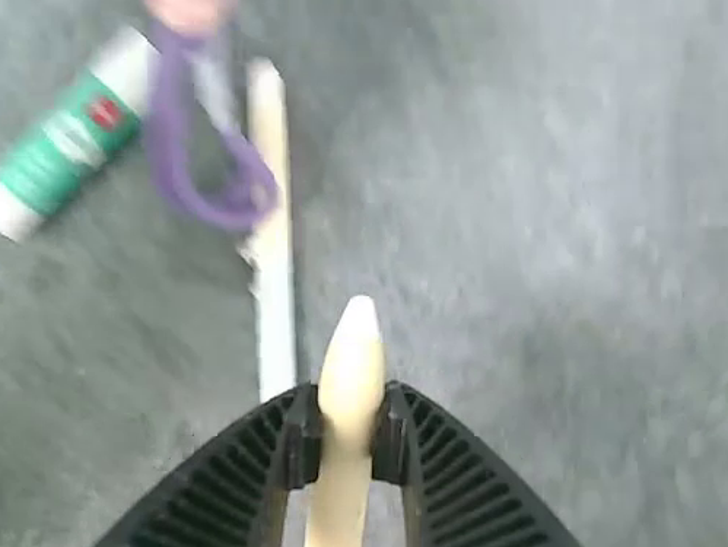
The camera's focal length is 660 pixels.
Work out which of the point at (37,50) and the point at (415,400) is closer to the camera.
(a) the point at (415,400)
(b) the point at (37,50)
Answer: (a) the point at (415,400)
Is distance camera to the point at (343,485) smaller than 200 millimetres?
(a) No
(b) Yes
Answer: (b) Yes
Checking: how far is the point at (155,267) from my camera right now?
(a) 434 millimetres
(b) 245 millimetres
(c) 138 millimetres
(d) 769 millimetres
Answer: (b) 245 millimetres
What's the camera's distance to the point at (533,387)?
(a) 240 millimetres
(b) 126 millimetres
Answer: (a) 240 millimetres
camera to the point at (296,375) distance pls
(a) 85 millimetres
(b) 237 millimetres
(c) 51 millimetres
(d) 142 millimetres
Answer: (b) 237 millimetres
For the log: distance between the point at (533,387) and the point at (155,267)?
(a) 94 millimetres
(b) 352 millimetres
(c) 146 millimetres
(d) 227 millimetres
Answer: (c) 146 millimetres
